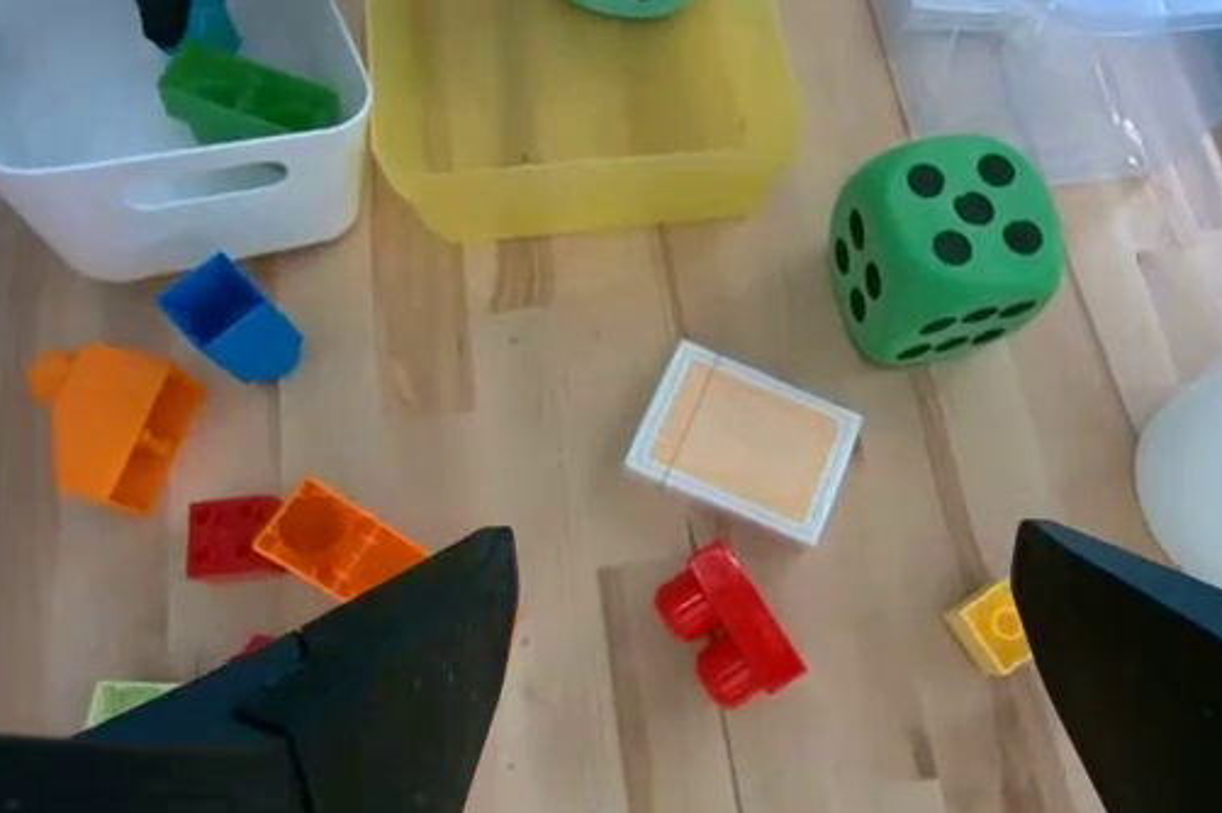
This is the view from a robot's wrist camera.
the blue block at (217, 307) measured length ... 2.2 in
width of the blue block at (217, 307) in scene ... 1.3 in
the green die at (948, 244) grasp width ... 4.0 in
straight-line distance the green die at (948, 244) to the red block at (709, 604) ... 6.9 in
